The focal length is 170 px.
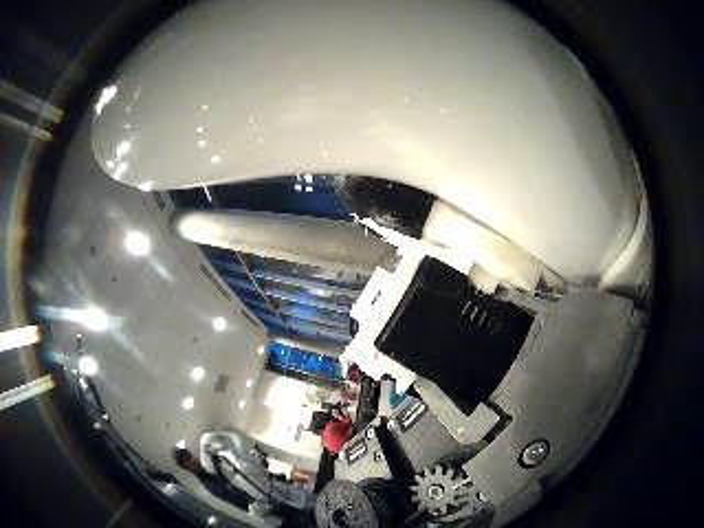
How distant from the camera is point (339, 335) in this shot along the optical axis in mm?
5516

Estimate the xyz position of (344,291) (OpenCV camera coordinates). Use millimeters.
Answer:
(-147, 689, 3674)

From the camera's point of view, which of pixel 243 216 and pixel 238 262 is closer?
pixel 243 216

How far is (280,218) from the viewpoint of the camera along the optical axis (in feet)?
6.100

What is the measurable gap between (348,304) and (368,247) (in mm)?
2753

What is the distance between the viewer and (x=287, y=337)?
19.489ft

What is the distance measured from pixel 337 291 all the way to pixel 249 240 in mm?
2253

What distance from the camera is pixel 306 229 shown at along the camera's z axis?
179.9cm

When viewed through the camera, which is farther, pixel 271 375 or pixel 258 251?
pixel 271 375

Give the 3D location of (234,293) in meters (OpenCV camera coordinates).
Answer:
(-3.265, 0.927, 4.031)

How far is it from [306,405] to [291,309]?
378.6 cm

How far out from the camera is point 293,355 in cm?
606.2

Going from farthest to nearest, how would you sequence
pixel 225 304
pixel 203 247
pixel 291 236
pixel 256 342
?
pixel 256 342
pixel 225 304
pixel 203 247
pixel 291 236

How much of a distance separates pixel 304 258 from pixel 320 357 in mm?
5779

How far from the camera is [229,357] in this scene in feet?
12.530

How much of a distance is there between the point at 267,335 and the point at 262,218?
5827mm

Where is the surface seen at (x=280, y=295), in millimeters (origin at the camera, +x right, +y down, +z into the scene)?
(-1879, 943, 4201)

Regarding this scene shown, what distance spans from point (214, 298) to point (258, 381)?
4.193 meters

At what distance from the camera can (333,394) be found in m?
5.138

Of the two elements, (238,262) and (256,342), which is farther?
(256,342)

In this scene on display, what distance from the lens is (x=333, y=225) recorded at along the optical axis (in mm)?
1840

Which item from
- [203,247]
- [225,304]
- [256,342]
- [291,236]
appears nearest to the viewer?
[291,236]

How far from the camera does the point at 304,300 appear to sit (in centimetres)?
419.4
